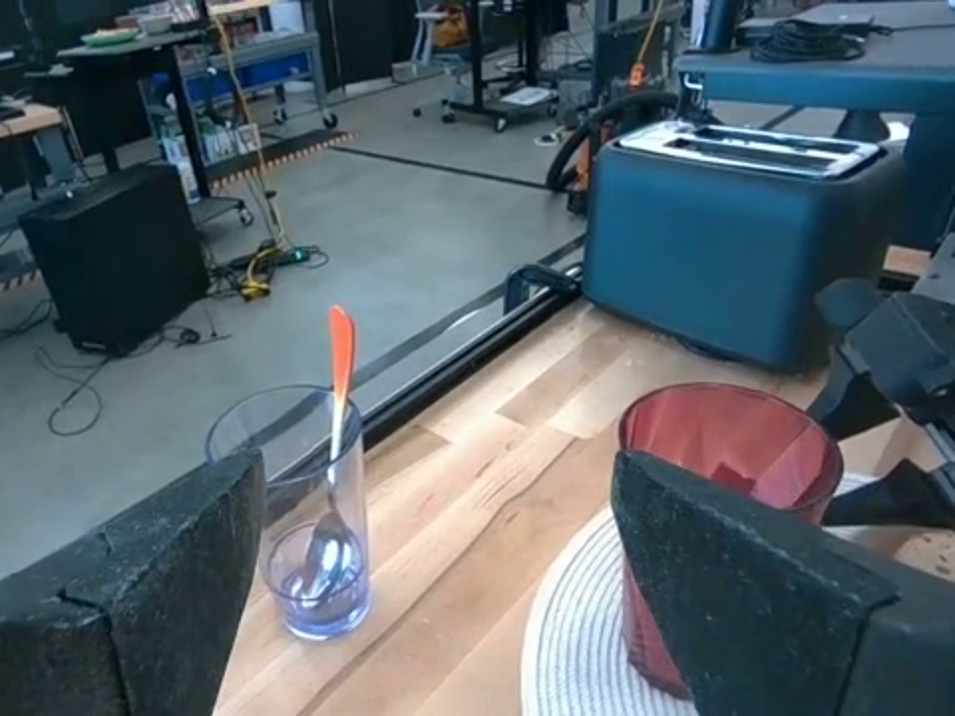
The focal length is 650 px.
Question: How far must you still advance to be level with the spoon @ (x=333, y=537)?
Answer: That'd be 0.209 metres.

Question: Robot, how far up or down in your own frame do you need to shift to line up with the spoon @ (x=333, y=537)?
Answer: Just 0.159 metres down.

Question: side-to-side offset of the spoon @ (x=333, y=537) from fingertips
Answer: Around 0.038 metres left.

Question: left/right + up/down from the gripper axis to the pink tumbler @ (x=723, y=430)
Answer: Move 0.161 metres right and 0.086 metres down.

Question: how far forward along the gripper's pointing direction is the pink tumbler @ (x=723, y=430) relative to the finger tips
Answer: Close to 0.197 metres.

